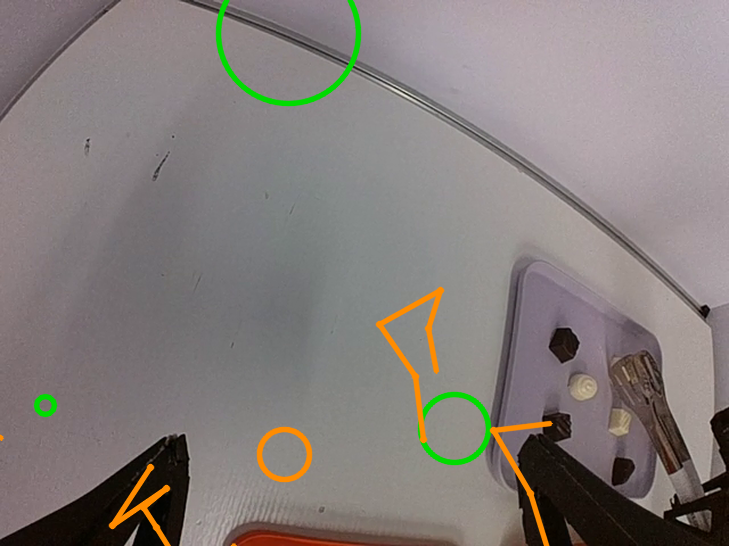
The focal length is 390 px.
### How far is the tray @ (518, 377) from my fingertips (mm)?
About 264mm from the tray @ (518, 377).

